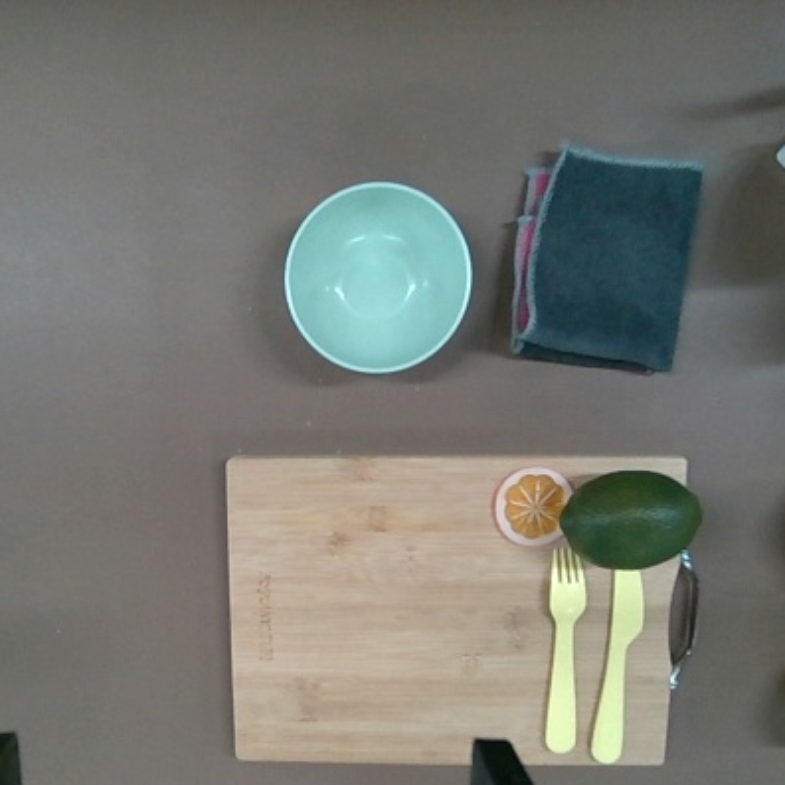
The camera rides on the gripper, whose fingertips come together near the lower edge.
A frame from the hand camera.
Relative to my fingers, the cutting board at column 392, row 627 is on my right.
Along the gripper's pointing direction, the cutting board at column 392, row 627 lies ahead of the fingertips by 40 centimeters.
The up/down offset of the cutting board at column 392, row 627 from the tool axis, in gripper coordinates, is 10 centimeters down.
